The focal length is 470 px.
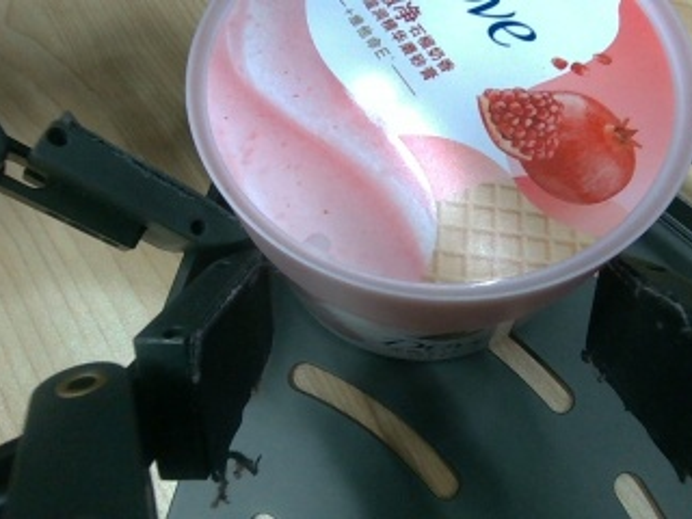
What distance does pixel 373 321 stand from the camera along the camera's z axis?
0.311 feet

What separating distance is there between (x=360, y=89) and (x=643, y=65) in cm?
5.4

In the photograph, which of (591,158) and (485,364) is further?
(485,364)

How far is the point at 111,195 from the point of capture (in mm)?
83

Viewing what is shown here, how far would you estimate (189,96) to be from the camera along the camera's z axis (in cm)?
9.4

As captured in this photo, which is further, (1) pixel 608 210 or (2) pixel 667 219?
(2) pixel 667 219

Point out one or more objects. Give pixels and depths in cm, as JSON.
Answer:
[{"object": "black slotted plate", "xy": [533, 455], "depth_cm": 12.5}]

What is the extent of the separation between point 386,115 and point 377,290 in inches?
1.30

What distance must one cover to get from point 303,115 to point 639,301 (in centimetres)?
6.9

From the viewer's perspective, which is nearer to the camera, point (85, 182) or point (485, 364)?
point (85, 182)

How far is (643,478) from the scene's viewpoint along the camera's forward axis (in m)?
0.12

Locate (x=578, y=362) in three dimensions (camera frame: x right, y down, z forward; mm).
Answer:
(68, 30, 132)

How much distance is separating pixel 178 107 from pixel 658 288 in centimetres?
17.2

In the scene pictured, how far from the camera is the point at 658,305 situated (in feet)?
0.24

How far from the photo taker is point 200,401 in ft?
0.21

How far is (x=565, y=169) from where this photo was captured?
7.8cm

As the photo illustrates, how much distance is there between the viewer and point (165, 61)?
0.635 feet

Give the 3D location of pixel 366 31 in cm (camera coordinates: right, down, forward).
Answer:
(0.4, -4.5, 9.3)
